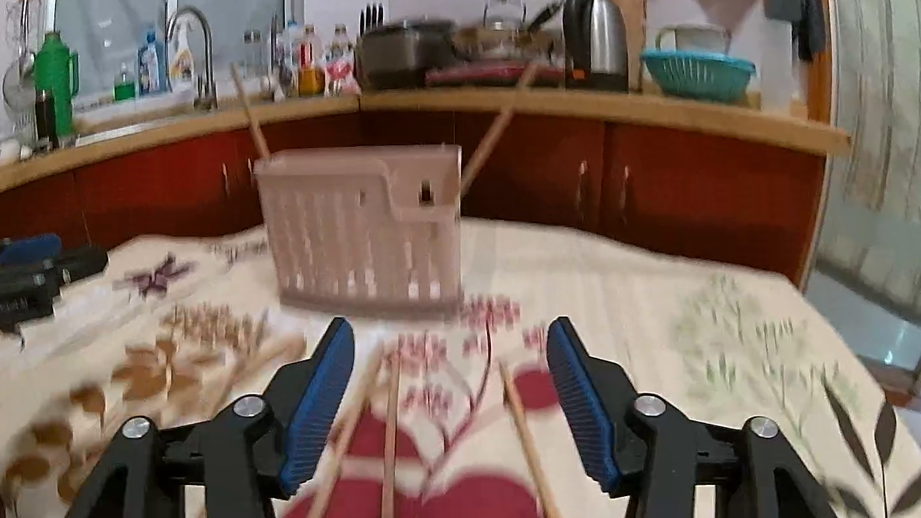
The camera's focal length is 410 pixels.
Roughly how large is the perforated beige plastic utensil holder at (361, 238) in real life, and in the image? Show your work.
Actual size: about 16.0 cm
Edge pixels: (357, 147), (360, 316)
Size in the image = sqrt((360 - 357)^2 + (316 - 147)^2) = 169 px
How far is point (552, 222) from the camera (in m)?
0.772
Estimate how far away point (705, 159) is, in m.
0.542
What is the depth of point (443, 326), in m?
0.358
